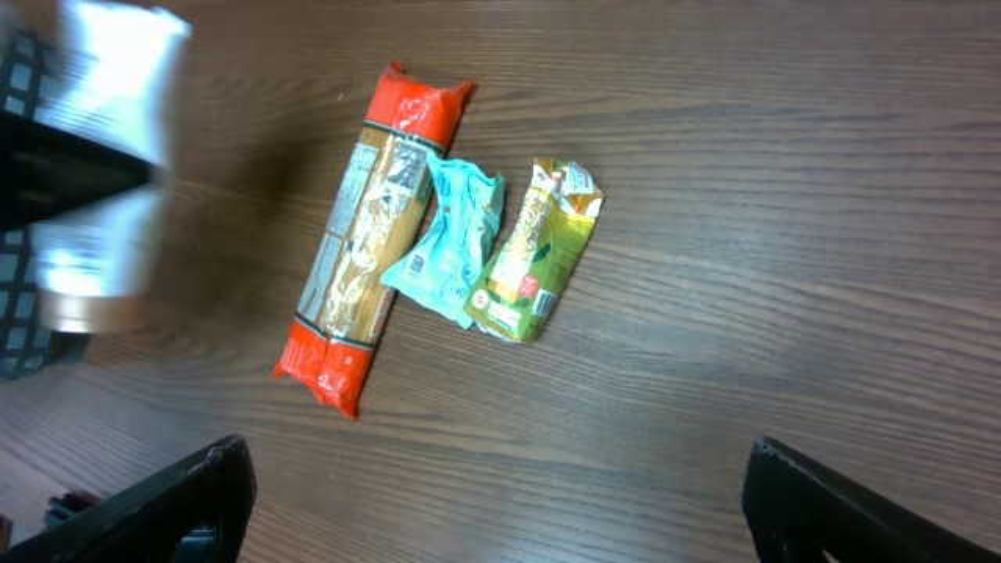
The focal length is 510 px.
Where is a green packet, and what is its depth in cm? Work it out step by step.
Pixel: (520, 286)
Endpoints: (495, 334), (578, 166)
Apparent size = √((578 − 495)² + (334 − 166)²) = 187 px
Real size ≈ 13.9 cm
Distance = focal length × real size ÷ apparent size = 510 × 13.9 ÷ 187 = 37.9 cm
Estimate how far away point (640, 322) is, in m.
0.381
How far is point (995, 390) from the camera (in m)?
0.307
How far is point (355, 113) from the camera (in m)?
0.490
